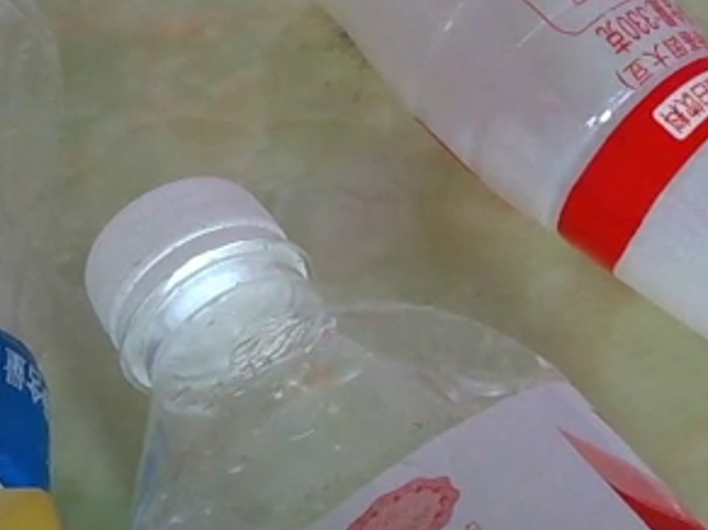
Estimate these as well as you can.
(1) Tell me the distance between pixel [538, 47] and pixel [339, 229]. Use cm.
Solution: 6.4 centimeters
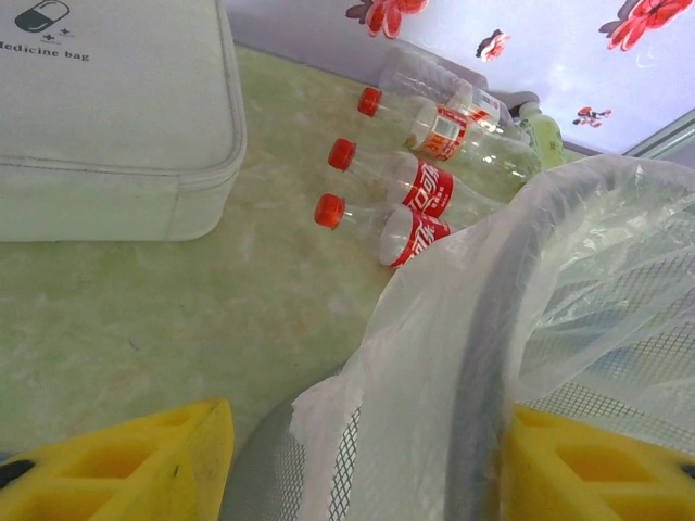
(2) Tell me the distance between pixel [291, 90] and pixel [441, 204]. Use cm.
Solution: 21.7 centimeters
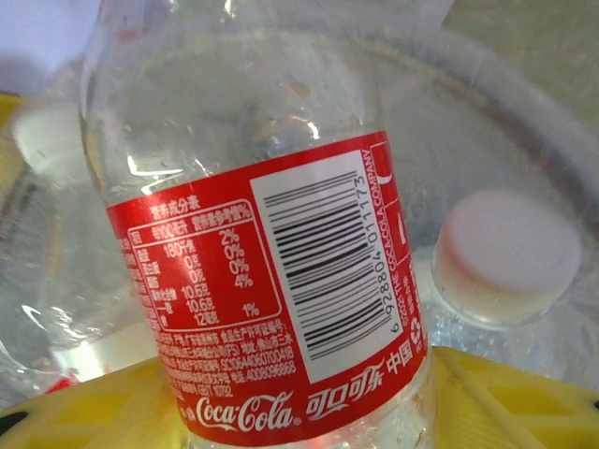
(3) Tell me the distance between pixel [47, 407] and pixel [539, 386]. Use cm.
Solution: 9.2 centimeters
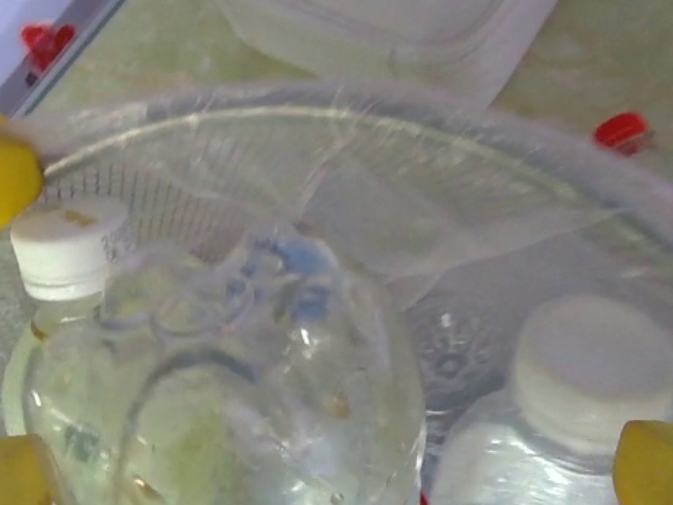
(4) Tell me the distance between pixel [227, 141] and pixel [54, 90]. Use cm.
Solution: 50.3 centimeters
